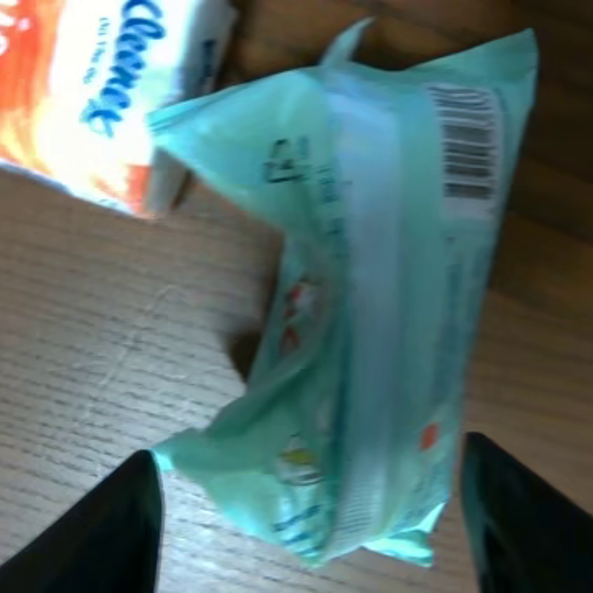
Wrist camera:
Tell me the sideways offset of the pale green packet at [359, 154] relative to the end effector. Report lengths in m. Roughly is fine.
0.01 to the right

